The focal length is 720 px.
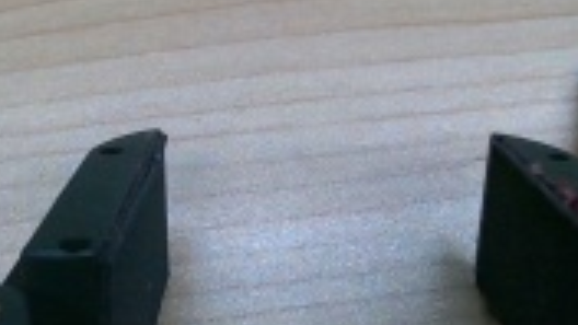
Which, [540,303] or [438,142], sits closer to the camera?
[540,303]

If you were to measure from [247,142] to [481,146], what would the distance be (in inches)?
1.56

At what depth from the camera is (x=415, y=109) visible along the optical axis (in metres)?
0.126

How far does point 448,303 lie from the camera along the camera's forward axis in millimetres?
109

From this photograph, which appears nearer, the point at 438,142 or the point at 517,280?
the point at 517,280

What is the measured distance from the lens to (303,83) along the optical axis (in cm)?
12.8

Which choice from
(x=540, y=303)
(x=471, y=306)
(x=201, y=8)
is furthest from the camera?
(x=201, y=8)

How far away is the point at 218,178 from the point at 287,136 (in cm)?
1.4

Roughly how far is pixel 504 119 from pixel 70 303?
8.4 cm

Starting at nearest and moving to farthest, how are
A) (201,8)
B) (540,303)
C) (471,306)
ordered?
(540,303) → (471,306) → (201,8)

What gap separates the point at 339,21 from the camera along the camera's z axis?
13.5cm

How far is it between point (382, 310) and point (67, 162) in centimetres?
5.6

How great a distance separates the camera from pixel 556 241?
7.8 cm

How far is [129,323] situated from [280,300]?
3.6 cm

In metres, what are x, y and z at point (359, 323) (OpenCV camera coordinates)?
(0.010, 0.024, 0.107)

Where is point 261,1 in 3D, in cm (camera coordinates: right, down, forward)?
(-0.5, -3.1, 13.7)

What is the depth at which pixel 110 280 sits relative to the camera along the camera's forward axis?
0.068m

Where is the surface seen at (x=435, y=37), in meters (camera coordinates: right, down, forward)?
(0.027, -0.023, 0.134)

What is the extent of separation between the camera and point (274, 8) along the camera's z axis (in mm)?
136

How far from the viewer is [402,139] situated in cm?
12.3

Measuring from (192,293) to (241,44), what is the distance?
0.048 meters

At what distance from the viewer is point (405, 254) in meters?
0.112

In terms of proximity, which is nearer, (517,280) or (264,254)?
(517,280)
